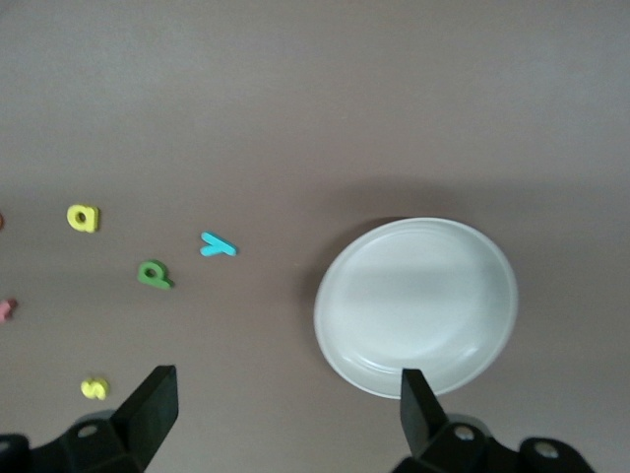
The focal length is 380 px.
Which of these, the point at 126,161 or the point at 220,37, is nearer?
the point at 220,37

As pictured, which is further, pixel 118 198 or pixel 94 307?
pixel 94 307

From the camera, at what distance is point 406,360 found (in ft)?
1.345

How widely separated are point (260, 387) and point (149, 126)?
0.294 m

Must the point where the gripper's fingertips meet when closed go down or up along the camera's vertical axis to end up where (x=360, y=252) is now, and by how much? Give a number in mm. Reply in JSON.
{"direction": "up", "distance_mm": 46}

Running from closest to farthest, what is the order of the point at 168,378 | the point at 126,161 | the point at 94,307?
the point at 168,378
the point at 126,161
the point at 94,307

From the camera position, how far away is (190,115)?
342mm

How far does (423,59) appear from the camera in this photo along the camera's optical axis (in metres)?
0.332

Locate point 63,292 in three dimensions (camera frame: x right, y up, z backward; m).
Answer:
(-0.261, -0.056, -0.388)

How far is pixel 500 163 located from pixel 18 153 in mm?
450

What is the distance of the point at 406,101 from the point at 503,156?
0.349 ft

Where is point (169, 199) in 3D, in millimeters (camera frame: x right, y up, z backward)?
(-141, 37, -363)

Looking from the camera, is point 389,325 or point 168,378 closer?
point 168,378

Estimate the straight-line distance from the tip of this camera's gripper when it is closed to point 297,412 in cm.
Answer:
30.4

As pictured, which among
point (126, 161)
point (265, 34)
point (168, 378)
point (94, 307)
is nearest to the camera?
point (168, 378)

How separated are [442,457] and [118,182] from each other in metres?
0.359

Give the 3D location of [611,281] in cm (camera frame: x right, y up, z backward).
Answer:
(30.7, -4.5, -39.4)

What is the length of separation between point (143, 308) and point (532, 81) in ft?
1.425

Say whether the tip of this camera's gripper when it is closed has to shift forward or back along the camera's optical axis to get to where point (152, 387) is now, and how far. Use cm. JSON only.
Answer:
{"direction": "back", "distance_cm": 3.7}

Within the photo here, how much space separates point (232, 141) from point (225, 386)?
0.872 ft

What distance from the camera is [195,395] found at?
426 millimetres

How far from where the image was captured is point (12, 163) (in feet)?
1.152

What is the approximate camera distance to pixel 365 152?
35.3 cm

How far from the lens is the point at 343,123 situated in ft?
1.133

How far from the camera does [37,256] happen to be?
377 millimetres

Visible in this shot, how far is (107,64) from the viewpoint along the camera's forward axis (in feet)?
1.079

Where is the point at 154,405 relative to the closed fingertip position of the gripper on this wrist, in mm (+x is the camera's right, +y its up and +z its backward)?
(-44, 4, 38)
